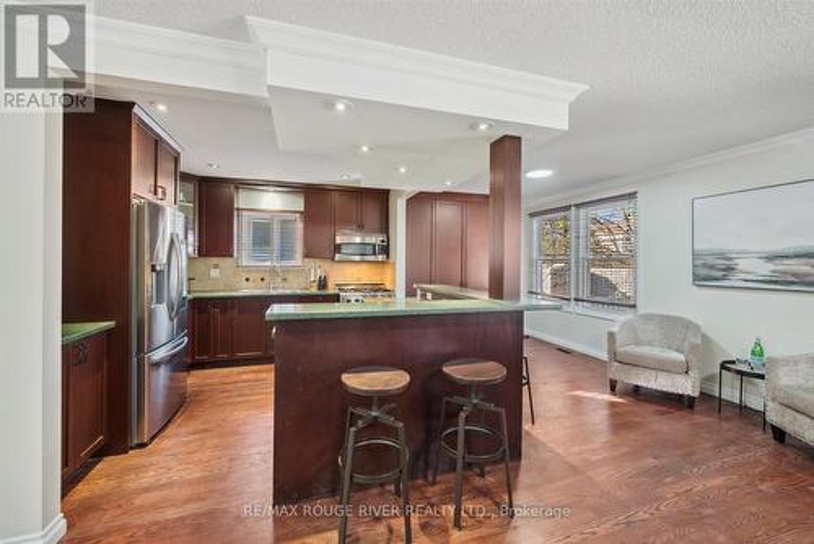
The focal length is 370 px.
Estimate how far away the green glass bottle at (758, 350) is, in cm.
323.5
